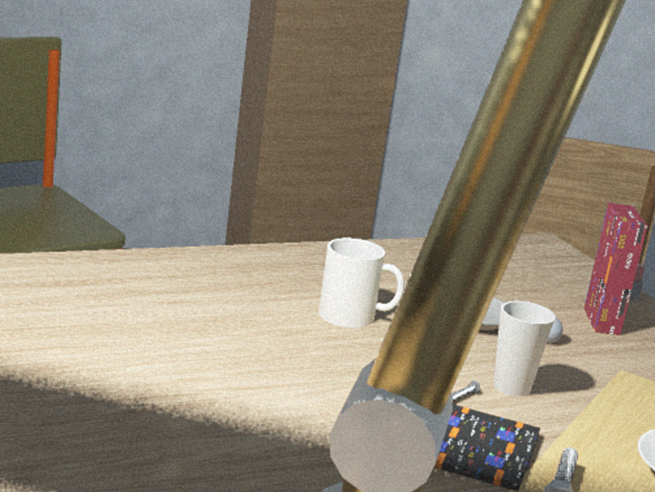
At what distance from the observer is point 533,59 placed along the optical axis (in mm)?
1012

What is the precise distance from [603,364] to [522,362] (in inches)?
8.31

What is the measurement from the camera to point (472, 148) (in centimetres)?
106.1

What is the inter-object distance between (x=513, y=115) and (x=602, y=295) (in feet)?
2.82

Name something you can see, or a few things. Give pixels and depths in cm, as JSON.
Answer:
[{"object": "mug", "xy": [355, 283], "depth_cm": 171.8}, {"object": "bolt", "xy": [561, 483], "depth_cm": 134.2}, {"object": "cup", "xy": [521, 346], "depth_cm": 157.2}, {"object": "box", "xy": [615, 268], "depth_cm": 180.7}]

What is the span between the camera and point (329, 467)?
4.500 ft

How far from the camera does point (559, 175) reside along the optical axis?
9.025 feet

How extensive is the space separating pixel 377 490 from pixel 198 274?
2.499 feet

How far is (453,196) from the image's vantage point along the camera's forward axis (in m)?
1.08

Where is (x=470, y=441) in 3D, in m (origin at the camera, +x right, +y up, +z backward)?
(0.172, -0.236, -1.447)

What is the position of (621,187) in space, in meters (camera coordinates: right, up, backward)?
(0.668, 0.133, -2.741)

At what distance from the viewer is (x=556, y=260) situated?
212.6 centimetres

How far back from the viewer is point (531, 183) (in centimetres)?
105.8

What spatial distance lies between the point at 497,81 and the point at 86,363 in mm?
730

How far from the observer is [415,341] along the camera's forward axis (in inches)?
44.06
